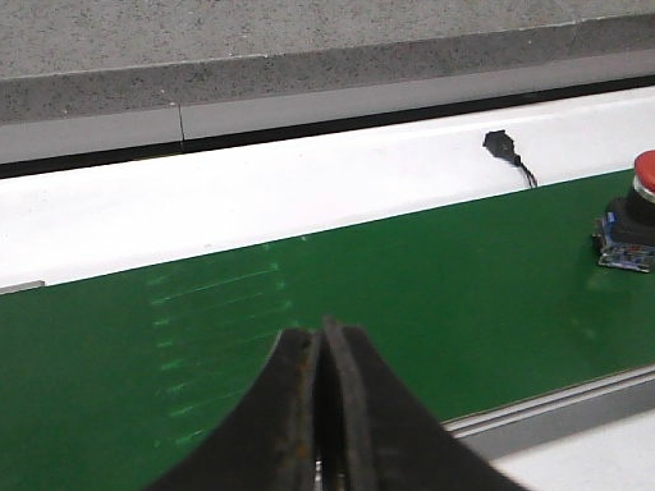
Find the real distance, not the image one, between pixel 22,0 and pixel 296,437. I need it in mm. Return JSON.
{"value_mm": 586}
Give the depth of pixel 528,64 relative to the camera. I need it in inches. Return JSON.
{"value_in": 23.7}
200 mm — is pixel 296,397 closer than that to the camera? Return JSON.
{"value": true}
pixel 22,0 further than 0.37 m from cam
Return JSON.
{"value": true}
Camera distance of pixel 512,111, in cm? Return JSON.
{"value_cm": 64.1}
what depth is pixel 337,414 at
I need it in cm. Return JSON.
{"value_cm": 10.4}
